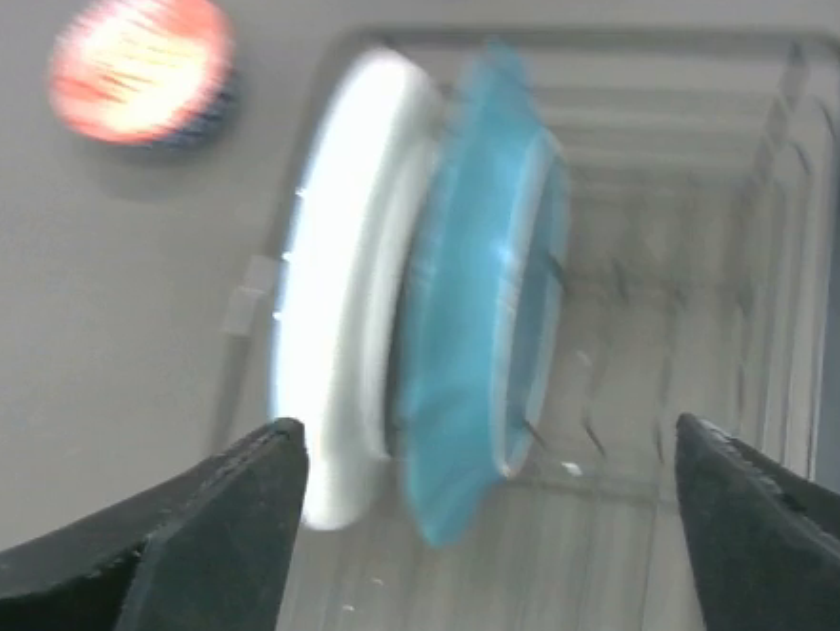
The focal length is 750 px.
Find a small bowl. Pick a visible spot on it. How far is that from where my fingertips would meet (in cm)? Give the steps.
Where the fingertips would meet: pixel (486, 436), depth: about 14.9 cm
Small bowl: pixel (364, 187), depth: about 23.9 cm
Ahead = object depth - fingertip depth = 23.9 - 14.9 = 9.0 cm
Right of the fingertips: about -3.8 cm
Down from the fingertips: about -6.8 cm
Distance = sqrt(ahead^2 + right^2 + down^2) = sqrt(9.0^2 + (-3.8)^2 + (-6.8)^2) = 11.9 cm
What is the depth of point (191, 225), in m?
0.49
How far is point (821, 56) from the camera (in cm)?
43.3
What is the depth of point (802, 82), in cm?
43.0
